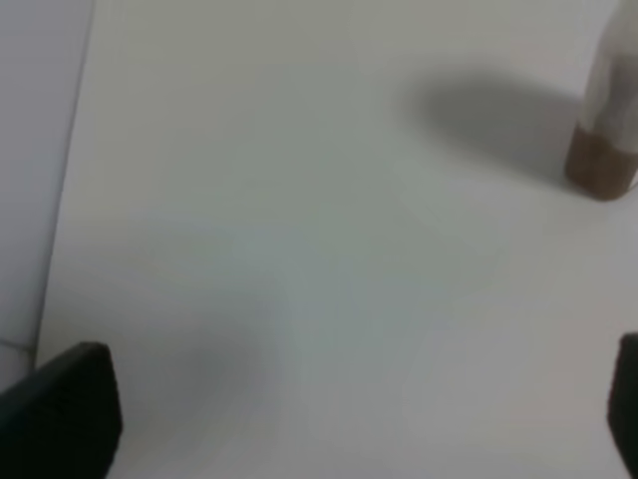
Query: how far away is pixel (576, 454) from pixel (592, 200)
[centimetres]
Result: 13.9
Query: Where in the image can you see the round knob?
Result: round knob not found
Query: what's the real distance pixel (522, 249) to pixel (297, 343)
[centimetres]
Result: 13.7
Query: What distance is the bottle from the camera at, in centimetres?
Result: 28.0
